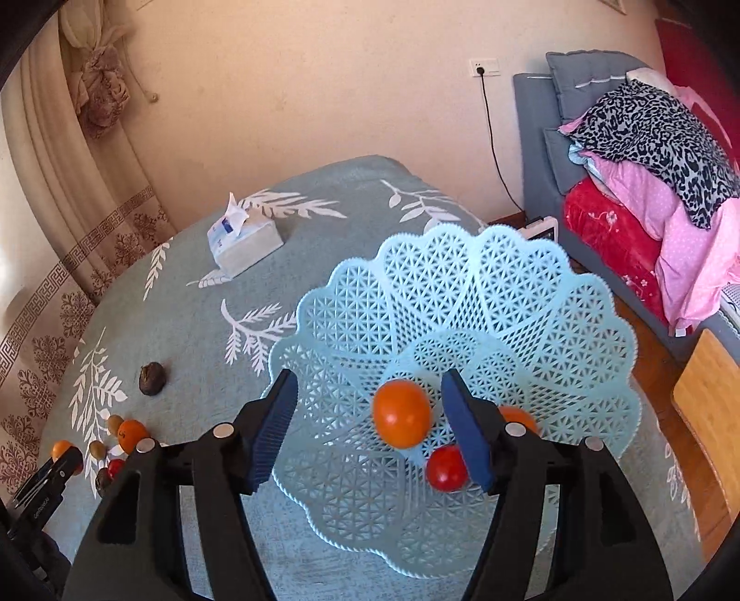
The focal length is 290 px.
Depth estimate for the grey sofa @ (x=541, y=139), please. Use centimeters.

The depth of the grey sofa @ (x=541, y=139) is 99.5 cm.

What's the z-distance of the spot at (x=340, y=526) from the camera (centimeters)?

The range from the camera to the spot at (x=340, y=526) is 10.1 cm.

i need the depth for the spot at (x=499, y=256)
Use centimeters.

In camera coordinates, the spot at (x=499, y=256) has a depth of 18.8 cm.

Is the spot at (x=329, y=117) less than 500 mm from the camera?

no

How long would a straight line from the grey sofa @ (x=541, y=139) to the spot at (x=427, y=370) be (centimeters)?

Going straight from the grey sofa @ (x=541, y=139) to the spot at (x=427, y=370) covers 139.7 cm.

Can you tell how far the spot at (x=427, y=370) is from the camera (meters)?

The spot at (x=427, y=370) is at a depth of 0.191 m.

